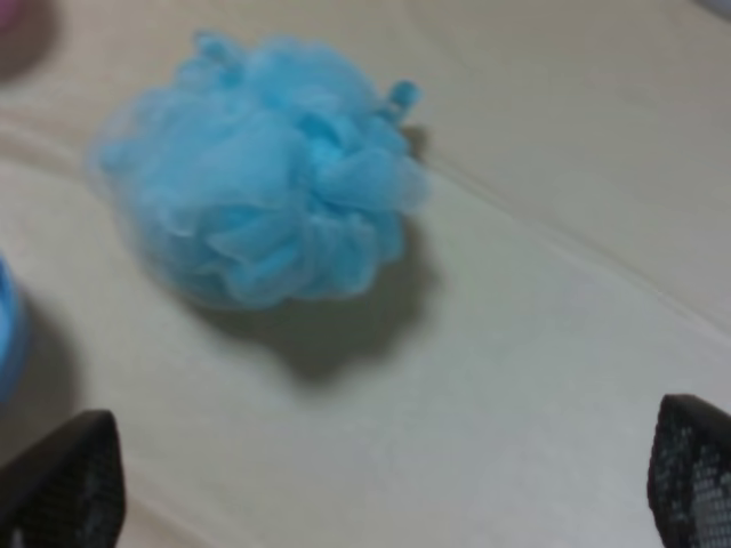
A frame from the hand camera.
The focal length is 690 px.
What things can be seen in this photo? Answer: A light blue mesh bath puff, two dark gripper fingers, and partial blue, pink and grey objects at the edges, on a pale surface
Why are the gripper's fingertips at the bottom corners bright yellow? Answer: They aren't yellow; they're black.
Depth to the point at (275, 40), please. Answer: Approximately 0.322 m.
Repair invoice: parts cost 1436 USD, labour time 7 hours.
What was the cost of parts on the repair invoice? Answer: The parts cost 1436 USD.
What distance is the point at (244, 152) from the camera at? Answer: Around 0.283 m.
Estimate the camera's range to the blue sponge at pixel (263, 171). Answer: Looks like 0.281 m.
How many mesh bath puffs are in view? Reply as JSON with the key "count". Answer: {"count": 1}
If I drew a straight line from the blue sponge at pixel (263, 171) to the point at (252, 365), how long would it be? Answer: Approximately 0.128 m.
